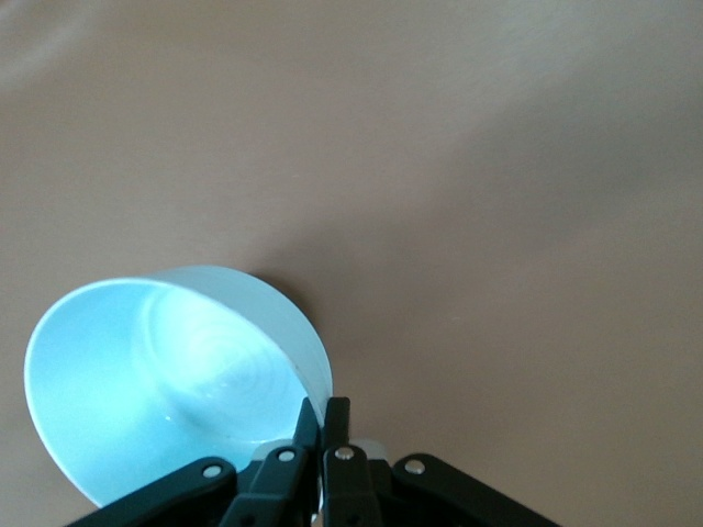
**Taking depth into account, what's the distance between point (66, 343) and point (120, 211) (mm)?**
approximately 343 mm

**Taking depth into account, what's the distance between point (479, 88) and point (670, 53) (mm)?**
approximately 150 mm

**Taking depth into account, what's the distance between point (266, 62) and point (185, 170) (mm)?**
approximately 138 mm

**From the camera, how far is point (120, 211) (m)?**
approximately 0.462 m

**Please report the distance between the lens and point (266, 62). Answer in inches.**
approximately 15.7 in

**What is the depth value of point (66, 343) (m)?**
approximately 0.164 m

